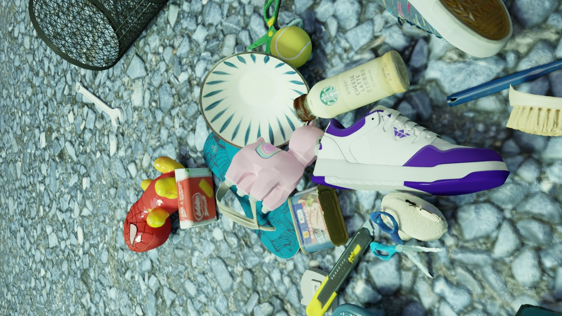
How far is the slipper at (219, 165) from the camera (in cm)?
71.5
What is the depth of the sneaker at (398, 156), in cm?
51.8
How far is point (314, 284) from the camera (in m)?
0.630
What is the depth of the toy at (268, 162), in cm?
62.6
